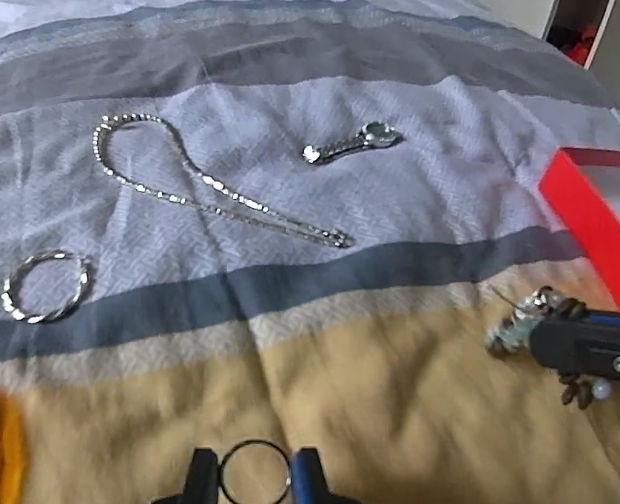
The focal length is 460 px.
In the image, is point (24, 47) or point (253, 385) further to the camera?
point (24, 47)

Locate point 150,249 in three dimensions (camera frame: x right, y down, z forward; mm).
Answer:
(-71, -2, 196)

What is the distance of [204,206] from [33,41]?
363 millimetres

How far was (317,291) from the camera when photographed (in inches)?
7.68

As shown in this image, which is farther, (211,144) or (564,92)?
(564,92)

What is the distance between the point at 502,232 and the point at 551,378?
0.302 ft

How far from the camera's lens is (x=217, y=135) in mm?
274

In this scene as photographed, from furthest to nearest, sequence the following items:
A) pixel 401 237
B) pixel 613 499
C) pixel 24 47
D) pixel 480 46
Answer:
pixel 480 46, pixel 24 47, pixel 401 237, pixel 613 499

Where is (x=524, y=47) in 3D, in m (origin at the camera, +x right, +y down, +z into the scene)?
(0.327, -0.323, 0.587)

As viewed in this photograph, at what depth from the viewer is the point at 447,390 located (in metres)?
0.175

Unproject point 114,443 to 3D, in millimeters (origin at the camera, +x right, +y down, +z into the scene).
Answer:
(-66, 63, 133)

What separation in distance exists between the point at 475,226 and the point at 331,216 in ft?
0.277

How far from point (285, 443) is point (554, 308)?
0.118 meters

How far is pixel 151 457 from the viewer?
0.133 metres

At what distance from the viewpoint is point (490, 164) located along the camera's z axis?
12.02 inches

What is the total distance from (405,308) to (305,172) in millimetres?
103

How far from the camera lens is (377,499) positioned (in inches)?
5.45

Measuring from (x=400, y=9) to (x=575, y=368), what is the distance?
62.3cm

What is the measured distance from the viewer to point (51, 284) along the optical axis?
17.3cm

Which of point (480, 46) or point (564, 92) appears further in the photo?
point (480, 46)

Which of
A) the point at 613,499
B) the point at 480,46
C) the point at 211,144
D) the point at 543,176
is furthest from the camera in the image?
the point at 480,46

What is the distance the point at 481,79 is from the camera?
425mm

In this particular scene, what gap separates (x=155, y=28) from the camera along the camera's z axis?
0.416 m
